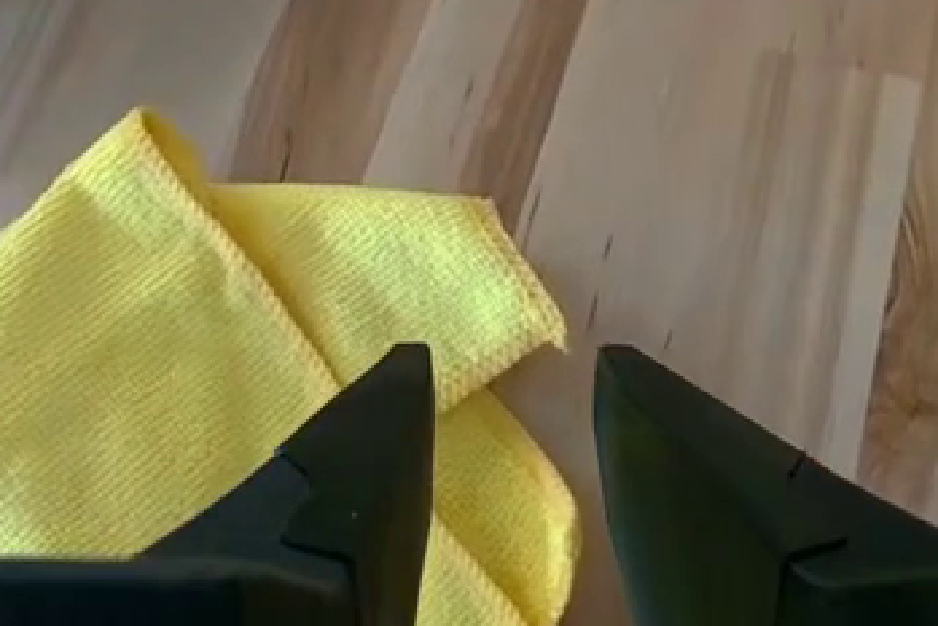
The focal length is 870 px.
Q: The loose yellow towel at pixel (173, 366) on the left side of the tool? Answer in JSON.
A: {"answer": true}
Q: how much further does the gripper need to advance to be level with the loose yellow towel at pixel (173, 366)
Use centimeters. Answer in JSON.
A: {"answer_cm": 7.9}
